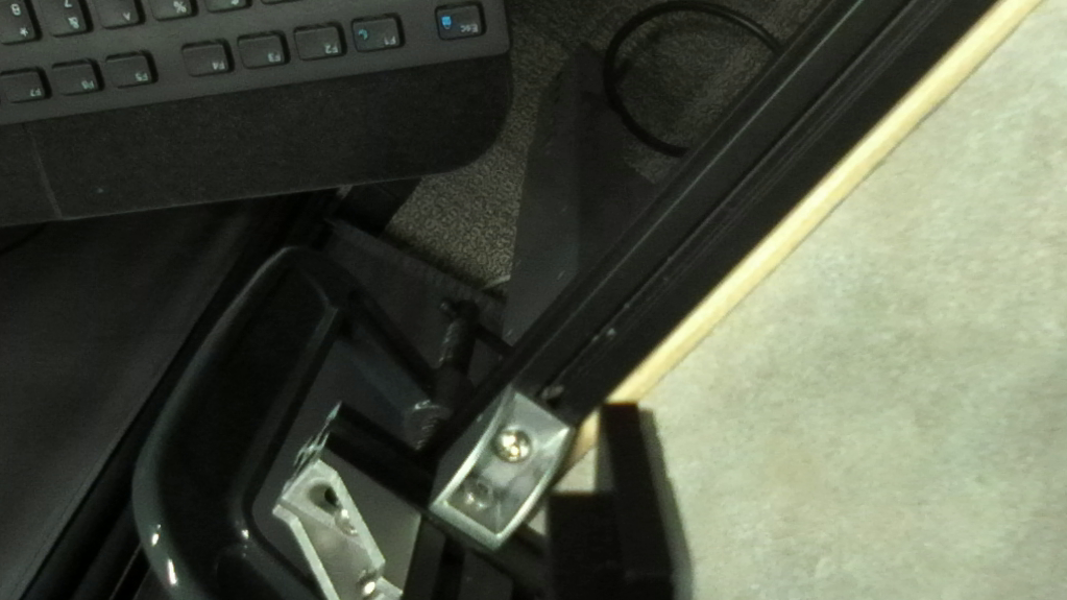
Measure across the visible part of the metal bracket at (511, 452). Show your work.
True size ~ 3.5 cm
Opposite edges: (457, 530), (543, 407)
Size in pixels = sqrt((543 - 457)**2 + (530 - 407)**2) = 150 px
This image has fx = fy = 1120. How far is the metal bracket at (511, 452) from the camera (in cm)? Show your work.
Depth = focal length * true size / size in pixels = 1120 * 3.5 / 150 = 26.1 cm
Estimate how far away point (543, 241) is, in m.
0.76
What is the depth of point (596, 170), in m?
0.85
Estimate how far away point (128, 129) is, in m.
0.41
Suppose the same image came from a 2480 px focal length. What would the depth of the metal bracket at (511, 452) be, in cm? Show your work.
Depth = focal length * true size / size in pixels = 2480 * 3.5 / 150 = 57.9 cm
